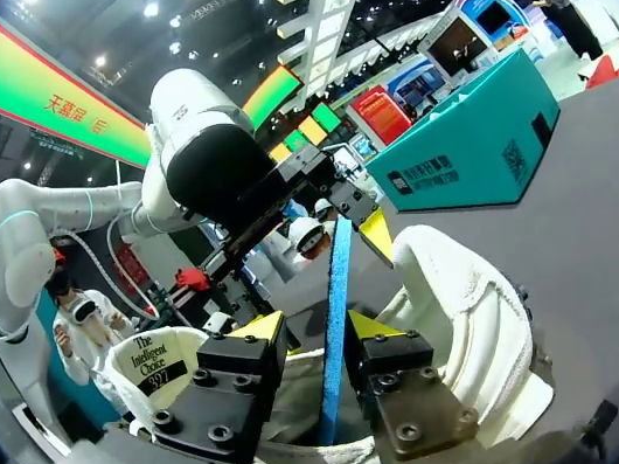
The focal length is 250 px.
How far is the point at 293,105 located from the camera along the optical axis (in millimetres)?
6940

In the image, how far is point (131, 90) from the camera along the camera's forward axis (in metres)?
3.80

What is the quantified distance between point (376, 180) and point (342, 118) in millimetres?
7289

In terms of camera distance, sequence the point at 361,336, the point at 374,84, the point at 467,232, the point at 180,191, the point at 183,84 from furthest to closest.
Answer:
the point at 374,84, the point at 467,232, the point at 183,84, the point at 180,191, the point at 361,336

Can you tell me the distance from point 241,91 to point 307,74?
218.1cm

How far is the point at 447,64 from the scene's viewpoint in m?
4.19

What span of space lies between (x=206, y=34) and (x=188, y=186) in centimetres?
587.2

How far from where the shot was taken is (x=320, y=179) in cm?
17.7

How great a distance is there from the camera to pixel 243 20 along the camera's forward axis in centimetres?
381.5

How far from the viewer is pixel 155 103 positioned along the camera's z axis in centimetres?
25.8

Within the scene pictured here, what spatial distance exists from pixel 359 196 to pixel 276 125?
769.1cm

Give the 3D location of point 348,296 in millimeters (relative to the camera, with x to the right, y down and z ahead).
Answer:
(65, 108, 402)

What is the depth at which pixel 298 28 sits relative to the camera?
4.45 metres

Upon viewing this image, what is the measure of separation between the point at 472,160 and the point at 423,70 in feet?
24.28

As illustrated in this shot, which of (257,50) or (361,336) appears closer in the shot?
(361,336)

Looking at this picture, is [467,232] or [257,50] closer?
[467,232]

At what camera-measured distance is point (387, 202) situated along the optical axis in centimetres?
73.7

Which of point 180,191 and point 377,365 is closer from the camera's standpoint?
point 377,365

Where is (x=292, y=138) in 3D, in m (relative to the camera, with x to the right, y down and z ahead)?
(-0.514, -2.776, 7.003)

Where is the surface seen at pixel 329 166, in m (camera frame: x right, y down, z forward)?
(0.015, -0.047, 0.173)

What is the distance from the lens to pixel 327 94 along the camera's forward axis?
23.124 feet

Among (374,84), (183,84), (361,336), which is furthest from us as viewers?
(374,84)

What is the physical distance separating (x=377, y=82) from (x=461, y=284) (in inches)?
334.64
